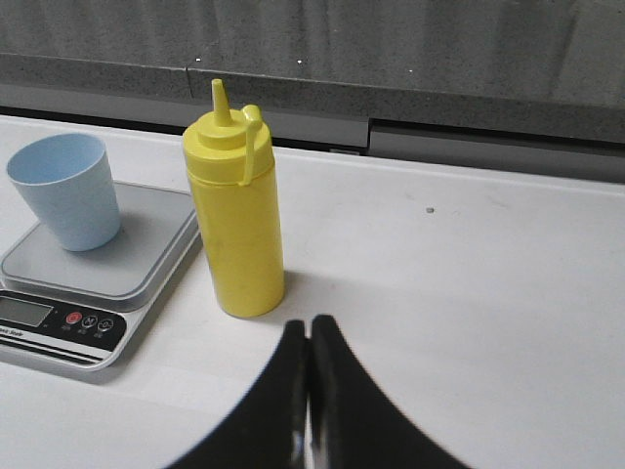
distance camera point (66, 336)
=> 14.9 inches
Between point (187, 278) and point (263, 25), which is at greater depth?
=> Point (263, 25)
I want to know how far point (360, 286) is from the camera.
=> 17.3 inches
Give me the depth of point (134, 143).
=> 25.0 inches
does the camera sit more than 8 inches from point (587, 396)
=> Yes
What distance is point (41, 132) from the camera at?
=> 25.9 inches
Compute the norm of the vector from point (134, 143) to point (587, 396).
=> 22.3 inches
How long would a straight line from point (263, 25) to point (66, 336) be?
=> 19.6 inches
